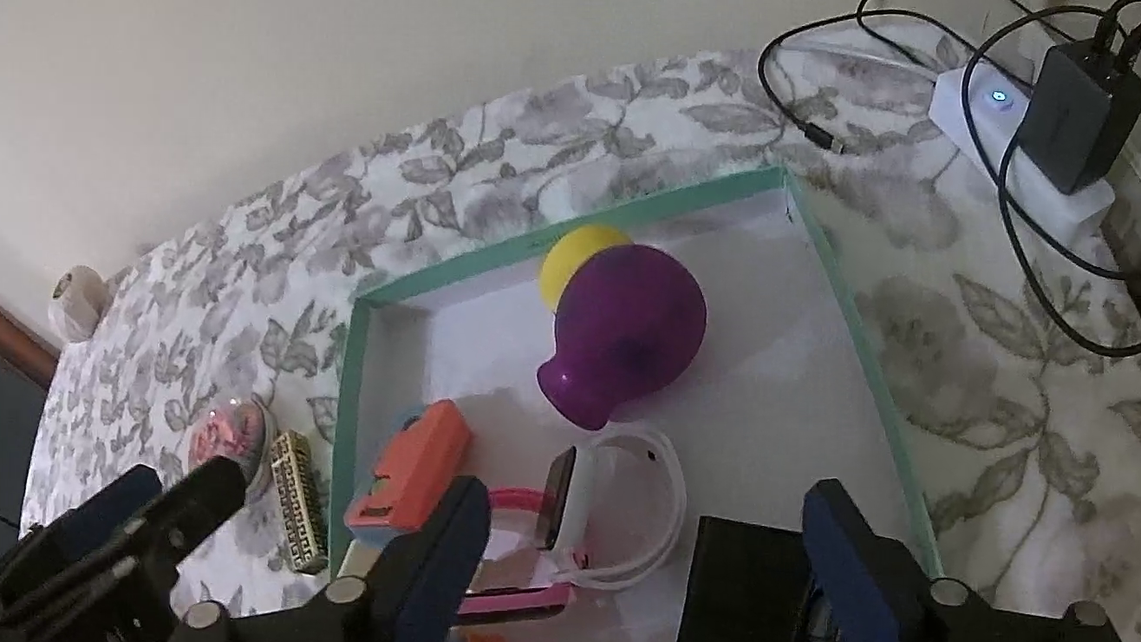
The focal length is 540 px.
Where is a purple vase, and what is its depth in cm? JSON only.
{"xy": [626, 327], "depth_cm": 18.2}
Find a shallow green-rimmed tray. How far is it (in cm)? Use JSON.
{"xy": [858, 338], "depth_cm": 18.5}
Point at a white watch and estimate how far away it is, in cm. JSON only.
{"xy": [622, 512], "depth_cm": 19.9}
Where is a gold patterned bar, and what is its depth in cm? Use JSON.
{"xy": [297, 515], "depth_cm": 22.0}
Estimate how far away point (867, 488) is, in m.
0.180
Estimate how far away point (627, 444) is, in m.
0.205
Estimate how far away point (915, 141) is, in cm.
25.5
